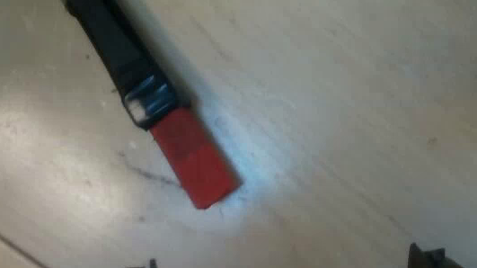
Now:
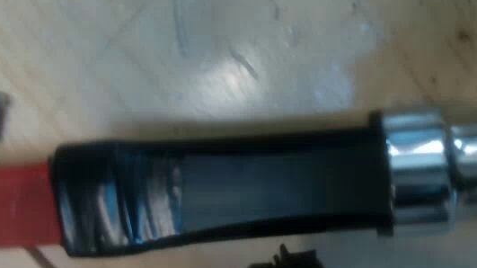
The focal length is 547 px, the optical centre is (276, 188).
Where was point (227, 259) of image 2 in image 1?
out of view
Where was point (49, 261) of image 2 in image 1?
out of view
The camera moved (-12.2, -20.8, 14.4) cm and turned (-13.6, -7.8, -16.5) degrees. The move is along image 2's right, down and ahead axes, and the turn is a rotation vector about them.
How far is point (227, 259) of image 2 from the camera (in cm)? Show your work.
Match in image 1: out of view, so can't triangulate
Estimated depth: about 14.1 cm
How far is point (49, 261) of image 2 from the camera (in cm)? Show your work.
Match in image 1: out of view, so can't triangulate
Estimated depth: about 15.3 cm
